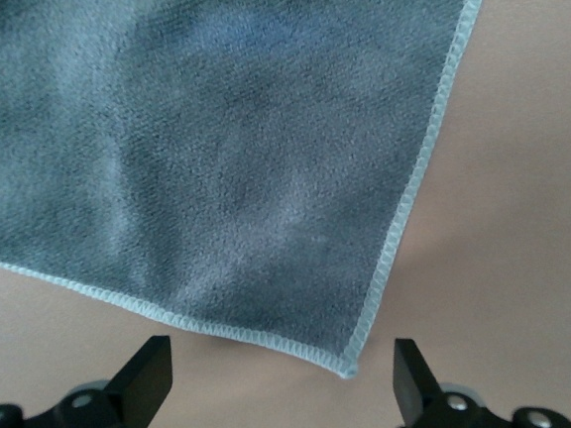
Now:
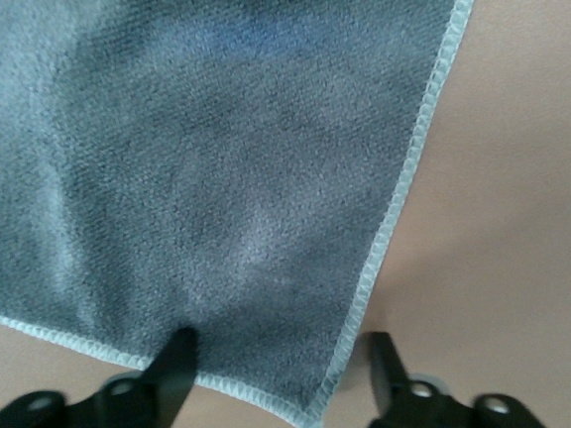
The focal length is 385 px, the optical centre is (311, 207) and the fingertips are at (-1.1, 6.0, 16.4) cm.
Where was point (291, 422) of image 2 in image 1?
[328, 367]
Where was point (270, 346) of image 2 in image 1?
[304, 300]
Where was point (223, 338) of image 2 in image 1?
[262, 294]
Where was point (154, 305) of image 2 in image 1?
[198, 266]
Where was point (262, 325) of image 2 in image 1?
[297, 281]
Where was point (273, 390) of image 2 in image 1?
[307, 341]
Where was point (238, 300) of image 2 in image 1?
[278, 258]
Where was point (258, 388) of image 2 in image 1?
[293, 340]
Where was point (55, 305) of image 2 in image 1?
[108, 267]
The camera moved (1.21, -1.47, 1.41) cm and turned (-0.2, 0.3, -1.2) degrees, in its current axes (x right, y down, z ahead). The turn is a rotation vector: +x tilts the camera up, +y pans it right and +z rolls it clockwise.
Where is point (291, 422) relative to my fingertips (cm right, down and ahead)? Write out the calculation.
Match in image 1: (328, 367)
Lens distortion: small
With the camera's turn undone = (328, 367) rotated by (0.2, -0.3, 1.2) degrees = (323, 366)
Parallax in y = 366 - 422 = -56 px
Pixels from centre = 366 - 207 = 159 px
Depth = (focal length · move down - pixels from centre · move ahead) / parallax = (385 · (-1.47) - 159 · 1.41) / (-56) = (-565.95 - 224.19) / (-56) = -790.14 / (-56) = 14.1 cm
Right of the camera = (x - centre x) · depth / focal length = (291 - 311) · 14.1 / 385 = -0.7 cm
Down from the camera = (y - centre y) · depth / focal length = (422 - 207) · 14.1 / 385 = 7.9 cm
Offset = (right, down, depth) - fingertips = (-0.7, 7.9, 14.1) - (-1.1, 6.0, 16.4) = (0.4, 1.9, -2.3) cm
Between the fingers? maybe
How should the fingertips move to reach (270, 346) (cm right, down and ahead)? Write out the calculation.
Match in image 1: (304, 300)
Lens distortion: small
With the camera's turn undone = (304, 300) rotated by (0.2, -0.3, 1.2) degrees = (300, 298)
Parallax in y = 298 - 346 = -48 px
Pixels from centre = 298 - 207 = 91 px
Depth = (focal length · move down - pixels from centre · move ahead) / parallax = (385 · (-1.47) - 91 · 1.41) / (-48) = (-565.95 - 128.31) / (-48) = -694.26 / (-48) = 14.5 cm
Right of the camera = (x - centre x) · depth / focal length = (270 - 311) · 14.5 / 385 = -1.5 cm
Down from the camera = (y - centre y) · depth / focal length = (346 - 207) · 14.5 / 385 = 5.2 cm
Offset = (right, down, depth) - fingertips = (-1.5, 5.2, 14.5) - (-1.1, 6.0, 16.4) = (-0.4, -0.8, -1.9) cm
Between the fingers? yes
